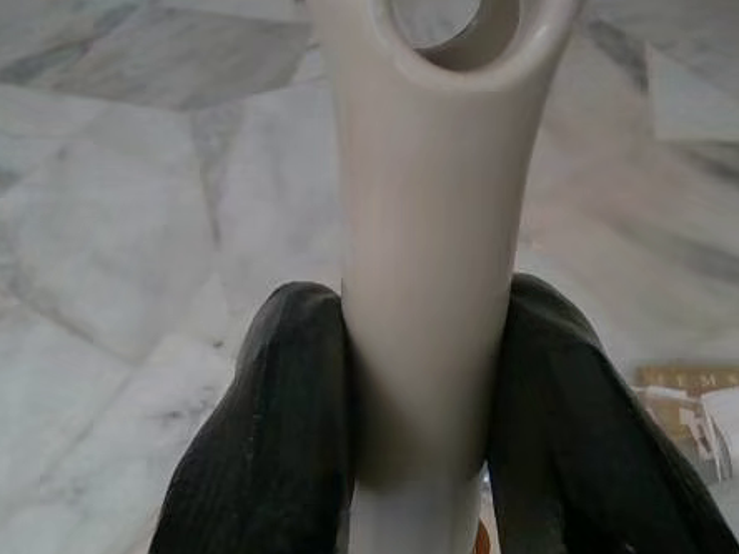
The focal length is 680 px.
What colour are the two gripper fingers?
Black
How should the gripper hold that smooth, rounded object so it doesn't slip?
Keep a firm, even squeeze on both sides and move it slowly.
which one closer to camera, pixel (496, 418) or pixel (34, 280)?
pixel (496, 418)
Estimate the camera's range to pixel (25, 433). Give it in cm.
87.3 cm
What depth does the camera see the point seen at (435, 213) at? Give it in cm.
6.9 cm
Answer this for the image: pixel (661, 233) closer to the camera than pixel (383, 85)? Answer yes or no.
no
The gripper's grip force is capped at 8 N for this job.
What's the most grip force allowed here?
8 N
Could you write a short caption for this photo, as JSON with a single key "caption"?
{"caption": "A gripper holding a smooth handle with a hole in its end above a marble-patterned surface"}
